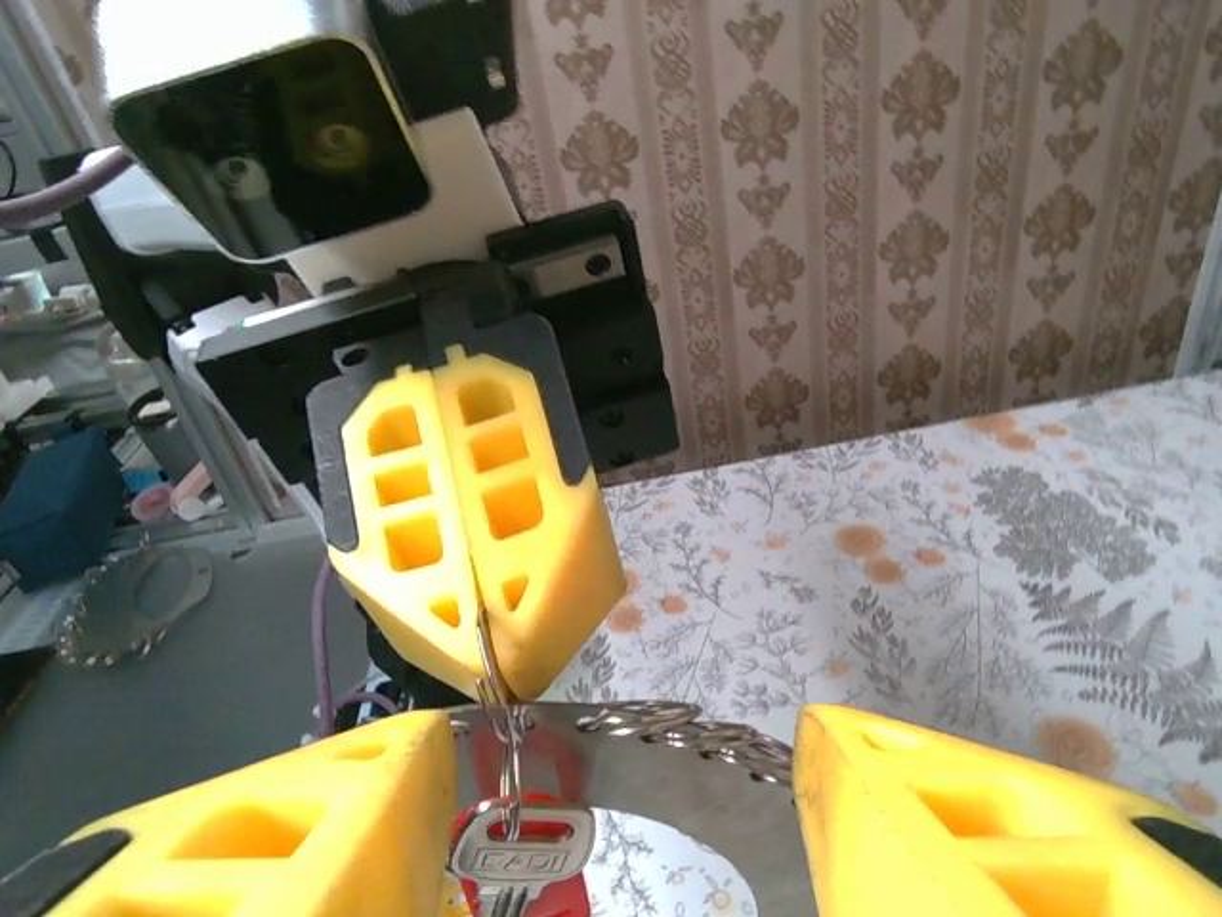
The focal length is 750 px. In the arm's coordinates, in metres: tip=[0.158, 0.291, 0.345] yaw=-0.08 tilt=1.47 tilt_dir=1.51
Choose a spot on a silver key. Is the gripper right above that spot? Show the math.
Silver key: pixel (499, 877)
Where the gripper would land: below the image
Error right in the image ≈ -0.029 m
Error up in the image ≈ 0.012 m
Image right, in the arm's axes = (cos(yaw), sin(yaw)) = (cos(-0.08), sin(-0.08)) = (0.997, -0.080)
Image up, in the arm's axes = (-sin(yaw), cos(yaw)) = (0.080, 0.997)
Move = error right × image right + error up × image up = -0.029 × (0.997, -0.080) + 0.012 × (0.080, 0.997) = (-0.028, 0.014) m
Goal = tip + move = (0.158, 0.291) + (-0.028, 0.014) = (0.130, 0.305) m
Length of the move = √((-0.028)² + 0.014²) = 0.031 m
Lined up (within 0.02 m)? 0.031 ≥ 0.02, so no
